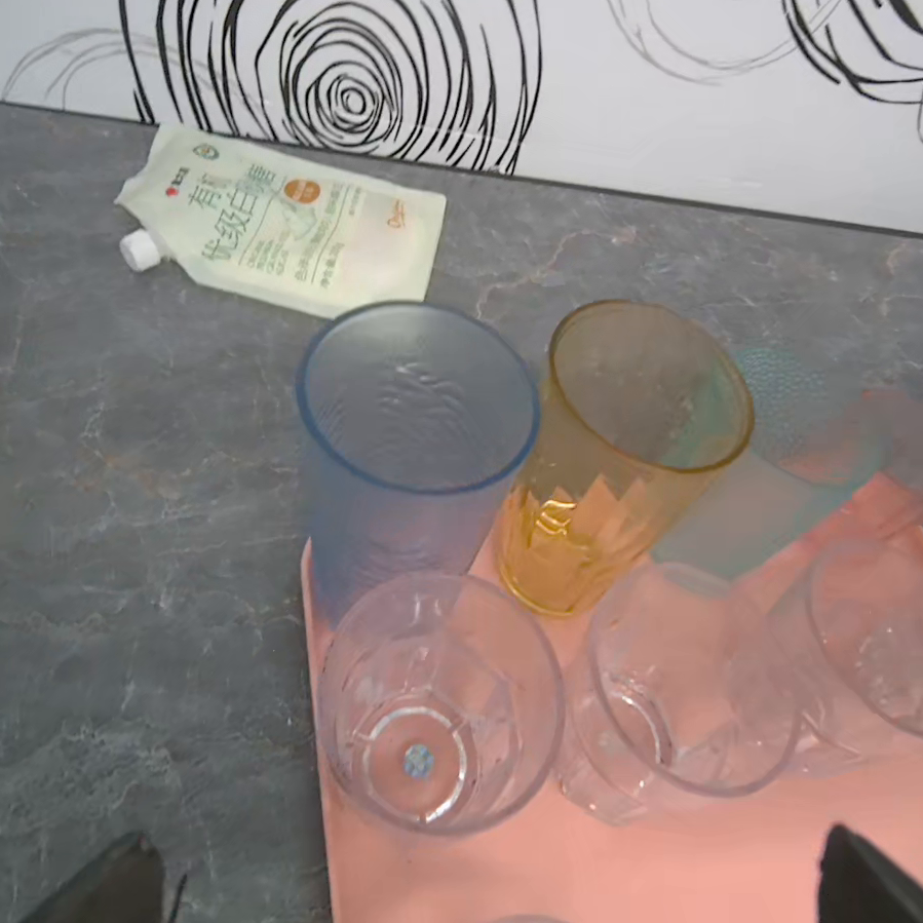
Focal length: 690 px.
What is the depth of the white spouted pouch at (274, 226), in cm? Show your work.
Real span ~ 20.5 cm
Endpoints: (123, 188), (431, 267)
Span in the image = sqrt((431 - 123)**2 + (267 - 188)**2) = 318 px
Depth = focal length * real span / span in the image = 690 * 20.5 / 318 = 44.5 cm
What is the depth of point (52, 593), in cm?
31.2
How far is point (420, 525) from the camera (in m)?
0.225
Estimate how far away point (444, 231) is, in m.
0.520
